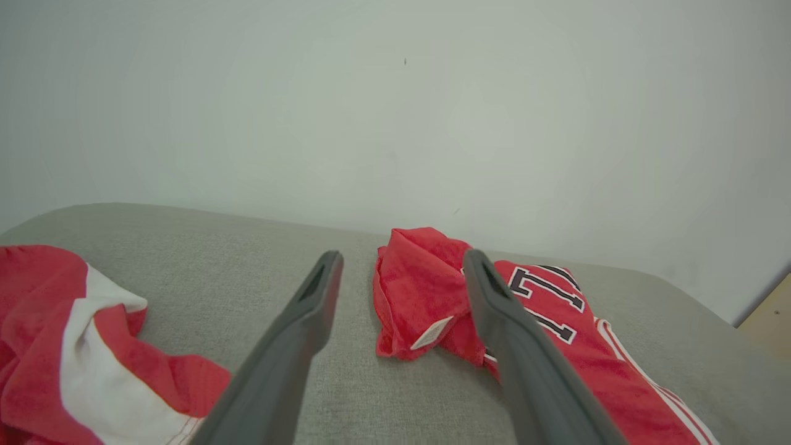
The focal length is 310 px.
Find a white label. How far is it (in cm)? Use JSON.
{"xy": [432, 332], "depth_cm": 22.9}
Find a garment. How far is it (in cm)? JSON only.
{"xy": [421, 303], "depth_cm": 25.8}
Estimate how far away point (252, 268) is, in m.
0.303
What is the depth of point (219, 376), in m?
0.184
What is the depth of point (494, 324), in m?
0.077
